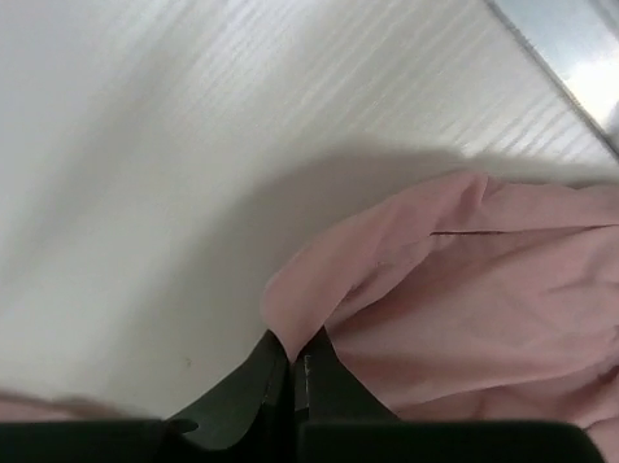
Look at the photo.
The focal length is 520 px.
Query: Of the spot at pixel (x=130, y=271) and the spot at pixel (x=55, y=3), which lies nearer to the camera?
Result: spot at pixel (x=55, y=3)
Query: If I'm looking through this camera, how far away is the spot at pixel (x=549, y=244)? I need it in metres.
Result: 0.152
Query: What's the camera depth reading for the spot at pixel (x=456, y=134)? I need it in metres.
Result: 0.149
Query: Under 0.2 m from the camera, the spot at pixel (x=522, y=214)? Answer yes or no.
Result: Yes
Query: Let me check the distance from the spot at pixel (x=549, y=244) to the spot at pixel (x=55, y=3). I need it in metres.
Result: 0.152
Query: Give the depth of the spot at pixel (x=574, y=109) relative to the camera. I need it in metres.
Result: 0.147
